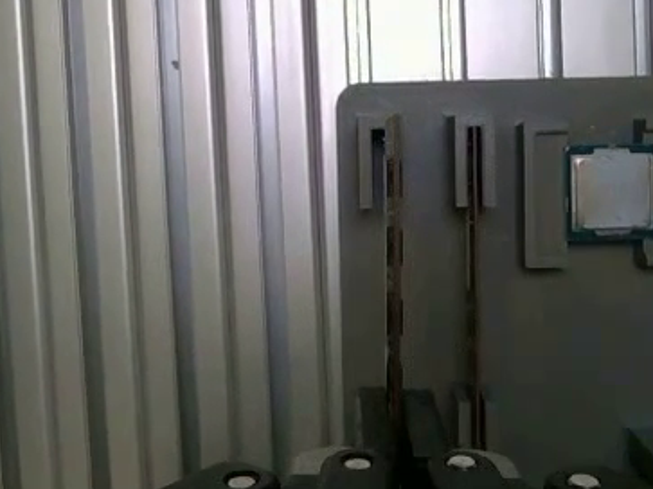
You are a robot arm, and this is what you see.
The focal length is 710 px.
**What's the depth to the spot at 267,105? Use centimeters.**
The camera is separated from the spot at 267,105 by 29 centimetres.

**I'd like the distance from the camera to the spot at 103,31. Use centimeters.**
The range from the camera to the spot at 103,31 is 29 centimetres.

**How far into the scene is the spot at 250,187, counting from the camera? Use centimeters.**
By my estimate, the spot at 250,187 is 29 centimetres from the camera.

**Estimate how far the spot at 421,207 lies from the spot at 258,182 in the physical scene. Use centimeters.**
The estimated distance from the spot at 421,207 to the spot at 258,182 is 7 centimetres.

